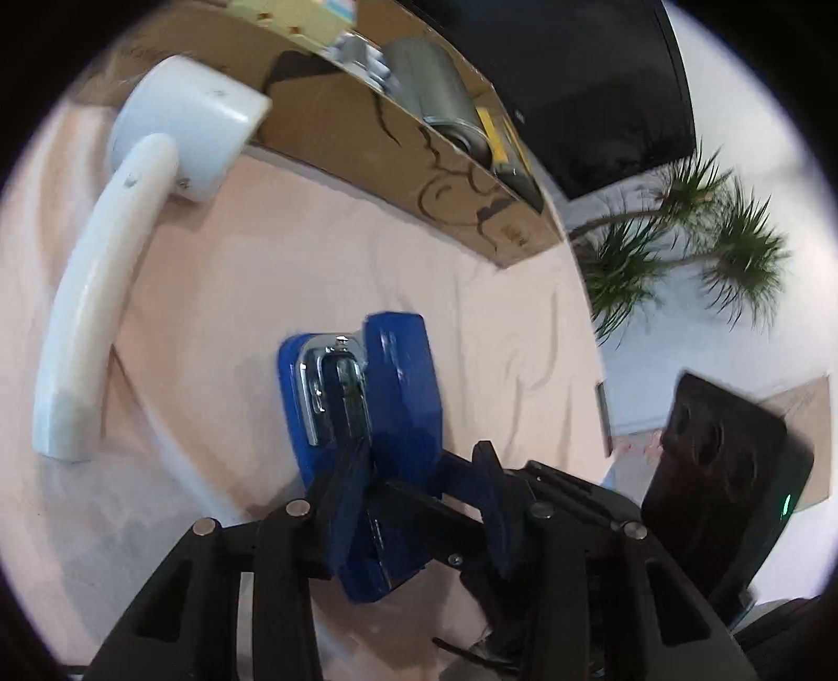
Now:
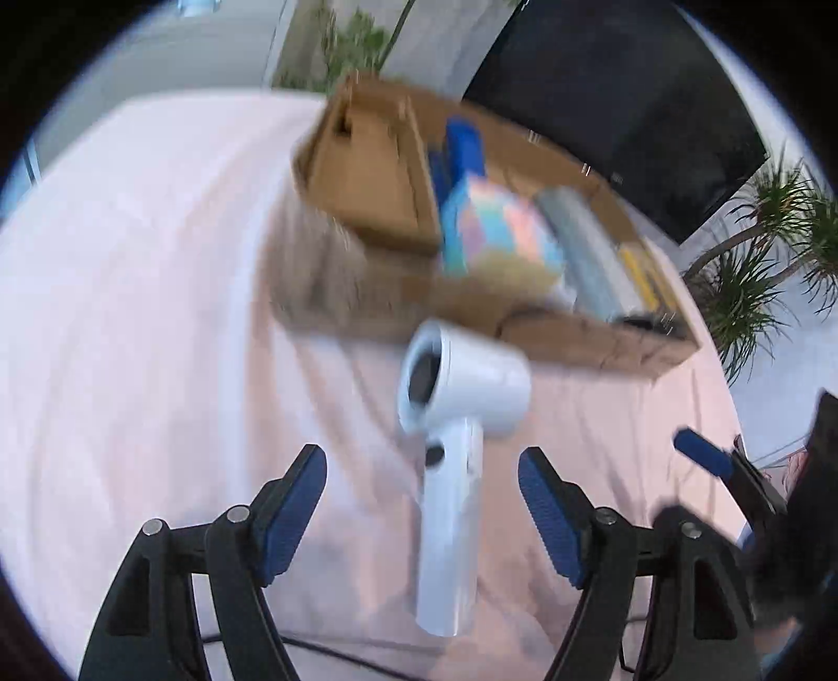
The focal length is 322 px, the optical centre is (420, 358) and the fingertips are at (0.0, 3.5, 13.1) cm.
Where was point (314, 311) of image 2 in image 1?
[95, 77]
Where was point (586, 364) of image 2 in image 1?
[397, 196]
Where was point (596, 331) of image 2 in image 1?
[399, 119]
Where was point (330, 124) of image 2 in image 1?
out of view
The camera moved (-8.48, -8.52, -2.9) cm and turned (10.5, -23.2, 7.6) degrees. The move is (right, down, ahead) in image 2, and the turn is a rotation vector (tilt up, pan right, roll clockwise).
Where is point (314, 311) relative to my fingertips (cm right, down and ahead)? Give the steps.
Same point in image 1: (95, 77)
Lens distortion: too large to triangulate
Depth by eye ≈ 17.4 cm
Right of the camera ≈ -6.0 cm
Down from the camera ≈ -2.7 cm
From the fingertips = (right, down, depth) - fingertips = (-6.0, -2.7, 17.4) - (0.0, 3.5, 13.1) = (-6.0, -6.2, 4.3) cm
Would the fingertips close on that exact spot? no
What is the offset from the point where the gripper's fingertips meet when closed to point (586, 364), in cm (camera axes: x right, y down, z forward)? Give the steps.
Same point in image 1: (397, 196)
Lens distortion: too large to triangulate
Depth by eye ≈ 26.0 cm
Right of the camera ≈ 14.8 cm
Down from the camera ≈ 0.5 cm
From the fingertips = (right, down, depth) - fingertips = (14.8, 0.5, 26.0) - (0.0, 3.5, 13.1) = (14.8, -3.0, 12.9) cm
Would the fingertips close on that exact spot? no
